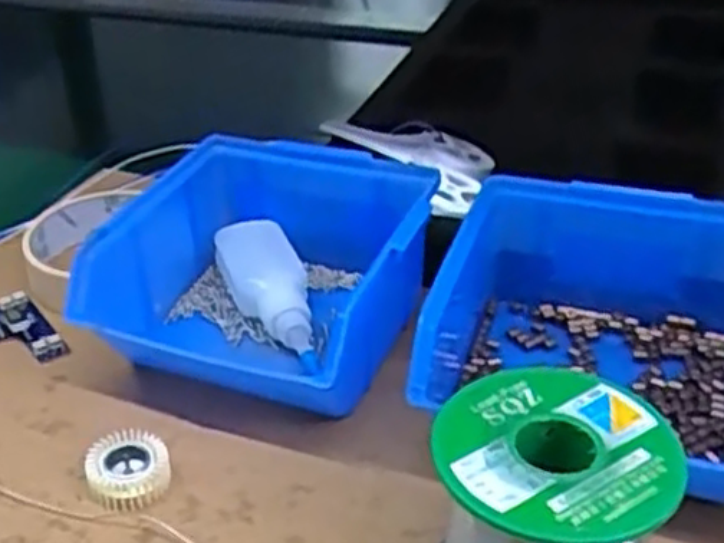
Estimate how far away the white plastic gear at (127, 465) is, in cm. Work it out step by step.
Endpoints: (83, 469), (171, 469)
Actual span ~ 3.4 cm
Span in pixels = 171 - 83 = 88 px
Focal length ~ 940 px
Distance = focal length * actual span / span in pixels = 940 * 3.4 / 88 = 36.3 cm
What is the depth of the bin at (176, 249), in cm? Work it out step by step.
Endpoints: (94, 230), (410, 315)
Actual span ~ 14.9 cm
Span in pixels = sqrt((410 - 94)**2 + (315 - 230)**2) = 327 px
Distance = focal length * actual span / span in pixels = 940 * 14.9 / 327 = 42.8 cm
